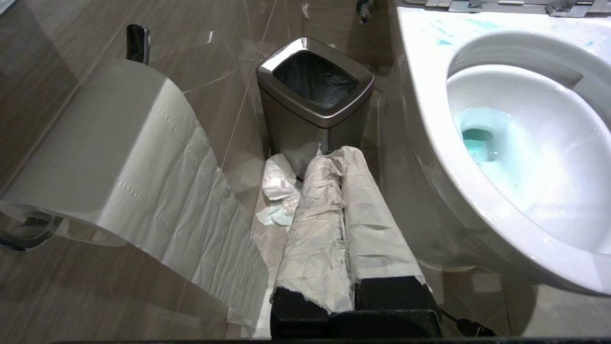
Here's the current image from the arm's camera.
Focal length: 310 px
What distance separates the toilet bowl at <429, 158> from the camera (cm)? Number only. 41.9
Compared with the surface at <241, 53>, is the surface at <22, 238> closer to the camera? Yes.
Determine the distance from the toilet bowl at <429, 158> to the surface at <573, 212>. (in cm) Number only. 27.2
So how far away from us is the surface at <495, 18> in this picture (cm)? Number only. 54.9
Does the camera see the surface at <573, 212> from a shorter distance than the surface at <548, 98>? Yes.
